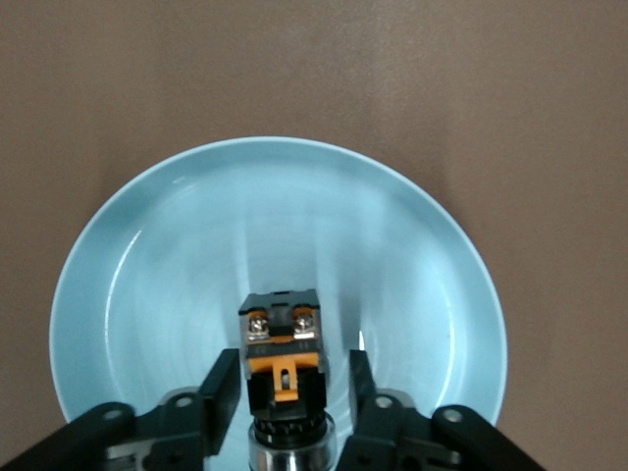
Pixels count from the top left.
Measured from the camera, the switch near column 283, row 354 is 13.4 cm away.
The three-part move needed to put the fingertips on the blue plate near column 197, row 246 is 4.1 cm to the left, 5.9 cm up and 0.3 cm forward.
Aiming the tool tip at the switch near column 283, row 354 without moving forward requires 0.2 cm to the left and 2.4 cm up.
